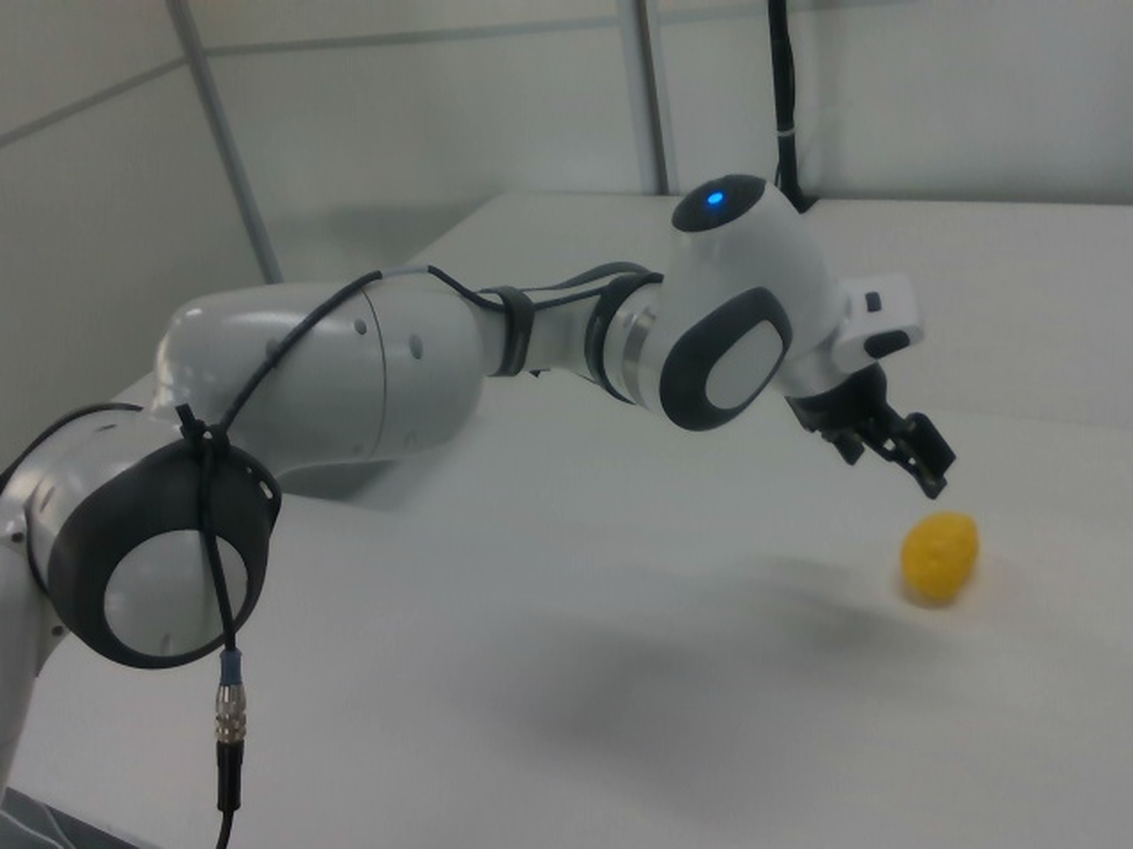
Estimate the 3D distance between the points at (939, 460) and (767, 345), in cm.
22.2
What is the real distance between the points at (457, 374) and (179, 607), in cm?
20.3
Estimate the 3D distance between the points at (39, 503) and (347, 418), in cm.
16.7
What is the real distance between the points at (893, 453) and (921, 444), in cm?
3.7
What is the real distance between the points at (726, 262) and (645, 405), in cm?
12.0
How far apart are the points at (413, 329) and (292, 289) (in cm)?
7.4
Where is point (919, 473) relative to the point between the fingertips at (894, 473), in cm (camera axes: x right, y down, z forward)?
-0.2, -0.3, -7.3
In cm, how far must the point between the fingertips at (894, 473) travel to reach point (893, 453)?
7.8
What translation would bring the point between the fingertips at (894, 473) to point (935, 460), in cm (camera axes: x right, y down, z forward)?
0.7, -1.4, -8.4
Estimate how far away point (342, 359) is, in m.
0.601
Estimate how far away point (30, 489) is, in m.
0.592
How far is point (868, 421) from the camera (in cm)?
87.5
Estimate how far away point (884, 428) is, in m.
0.872
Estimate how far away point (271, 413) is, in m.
0.588
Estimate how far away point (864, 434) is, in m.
0.892
